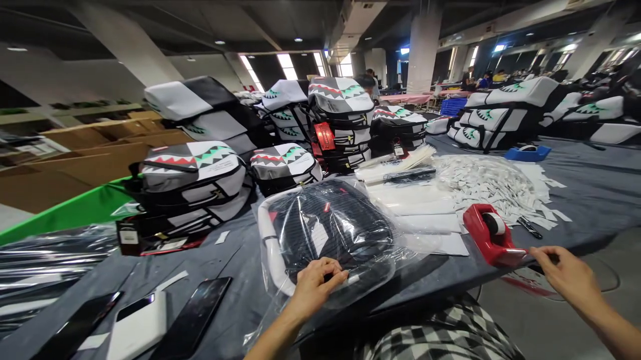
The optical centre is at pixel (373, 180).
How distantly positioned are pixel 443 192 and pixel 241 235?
0.812 m

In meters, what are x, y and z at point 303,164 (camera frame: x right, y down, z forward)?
(-0.367, -0.112, 0.826)

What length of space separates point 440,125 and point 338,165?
108.5 cm

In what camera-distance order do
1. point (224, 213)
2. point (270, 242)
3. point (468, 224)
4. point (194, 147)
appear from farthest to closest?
point (194, 147) → point (224, 213) → point (468, 224) → point (270, 242)

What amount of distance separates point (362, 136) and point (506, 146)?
104.8 centimetres

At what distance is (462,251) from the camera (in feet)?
1.512

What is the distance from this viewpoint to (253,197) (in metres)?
0.788

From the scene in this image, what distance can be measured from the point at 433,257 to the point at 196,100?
1286 millimetres

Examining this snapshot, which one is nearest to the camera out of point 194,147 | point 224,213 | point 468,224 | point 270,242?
point 270,242

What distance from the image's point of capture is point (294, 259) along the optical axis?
1.303ft

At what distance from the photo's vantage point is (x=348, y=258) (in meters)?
0.365

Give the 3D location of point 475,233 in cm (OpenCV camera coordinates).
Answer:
(32.5, 22.3, 50.0)

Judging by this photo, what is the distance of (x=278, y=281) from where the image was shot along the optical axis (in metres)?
0.352

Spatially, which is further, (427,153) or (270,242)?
(427,153)

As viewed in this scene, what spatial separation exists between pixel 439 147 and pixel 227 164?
1.295 meters

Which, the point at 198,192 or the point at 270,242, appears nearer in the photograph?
the point at 270,242

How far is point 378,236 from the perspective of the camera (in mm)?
405

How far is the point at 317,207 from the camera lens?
51.1 cm

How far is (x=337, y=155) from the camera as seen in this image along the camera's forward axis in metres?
0.894

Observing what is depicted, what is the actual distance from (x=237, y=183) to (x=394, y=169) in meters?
0.751

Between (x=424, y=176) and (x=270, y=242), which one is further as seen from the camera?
(x=424, y=176)

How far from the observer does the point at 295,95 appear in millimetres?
981

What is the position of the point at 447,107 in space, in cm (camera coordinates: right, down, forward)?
(250.3, -327.3, 526.9)
